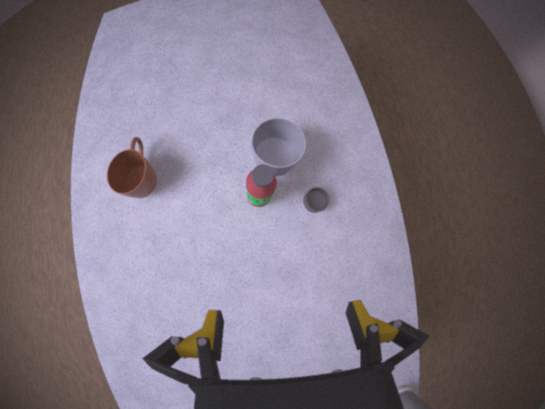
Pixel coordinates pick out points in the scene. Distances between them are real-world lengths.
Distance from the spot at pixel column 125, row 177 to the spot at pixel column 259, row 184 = 30.4 cm
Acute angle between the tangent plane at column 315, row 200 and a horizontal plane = 0 deg
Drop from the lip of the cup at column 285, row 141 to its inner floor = 7.0 cm
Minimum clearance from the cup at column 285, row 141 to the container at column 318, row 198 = 5.1 cm
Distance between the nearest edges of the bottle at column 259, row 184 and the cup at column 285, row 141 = 1.3 cm
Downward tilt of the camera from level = 79 deg
